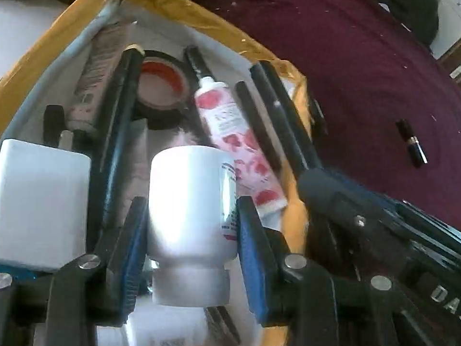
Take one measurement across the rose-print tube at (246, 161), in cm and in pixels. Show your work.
True size: about 10.3 cm
Opposite edges: (202, 80), (274, 214)
Size in pixels = sqrt((274 - 202)^2 + (214 - 80)^2) = 152 px
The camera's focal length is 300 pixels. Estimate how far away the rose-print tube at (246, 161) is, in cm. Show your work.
Depth = focal length * true size / size in pixels = 300 * 10.3 / 152 = 20.3 cm
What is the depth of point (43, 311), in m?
0.062
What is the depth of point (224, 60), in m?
0.255
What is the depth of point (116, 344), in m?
0.103
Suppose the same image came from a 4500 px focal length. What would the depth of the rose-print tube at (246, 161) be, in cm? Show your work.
Depth = focal length * true size / size in pixels = 4500 * 10.3 / 152 = 304.9 cm
